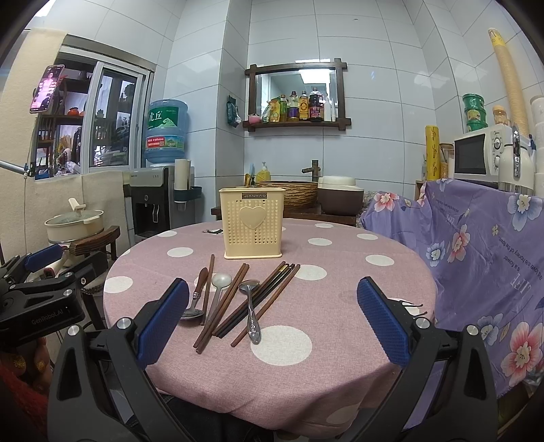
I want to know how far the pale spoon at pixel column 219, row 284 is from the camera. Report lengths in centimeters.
~33.3 cm
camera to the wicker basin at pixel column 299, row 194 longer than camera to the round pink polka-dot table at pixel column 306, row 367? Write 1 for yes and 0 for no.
1
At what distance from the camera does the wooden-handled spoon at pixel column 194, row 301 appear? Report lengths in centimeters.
~28.8 cm
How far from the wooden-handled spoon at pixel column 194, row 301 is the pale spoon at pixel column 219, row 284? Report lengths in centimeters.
~5.7 cm
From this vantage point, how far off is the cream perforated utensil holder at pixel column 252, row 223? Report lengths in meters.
~0.450 m
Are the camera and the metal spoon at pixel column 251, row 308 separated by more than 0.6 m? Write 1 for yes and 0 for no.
0
